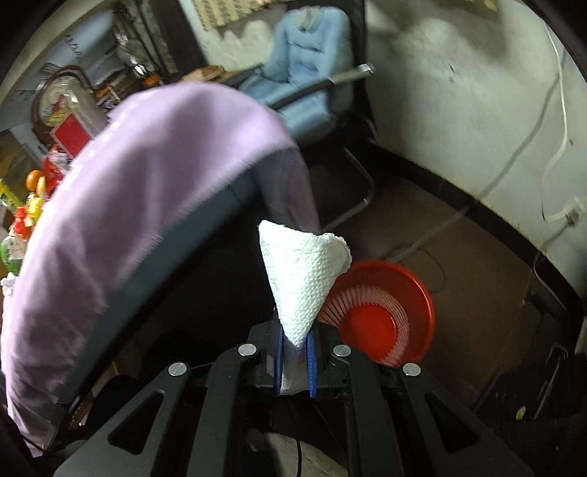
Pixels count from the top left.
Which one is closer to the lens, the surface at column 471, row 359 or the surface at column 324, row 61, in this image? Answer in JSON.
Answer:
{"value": "surface at column 324, row 61"}
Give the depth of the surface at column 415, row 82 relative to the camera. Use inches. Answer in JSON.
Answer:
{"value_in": 21.3}
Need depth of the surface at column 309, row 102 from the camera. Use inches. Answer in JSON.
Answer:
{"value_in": 19.7}
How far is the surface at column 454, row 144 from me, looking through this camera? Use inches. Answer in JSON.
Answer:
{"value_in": 24.1}
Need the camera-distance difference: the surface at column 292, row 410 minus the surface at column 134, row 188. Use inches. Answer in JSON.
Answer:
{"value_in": 20.0}
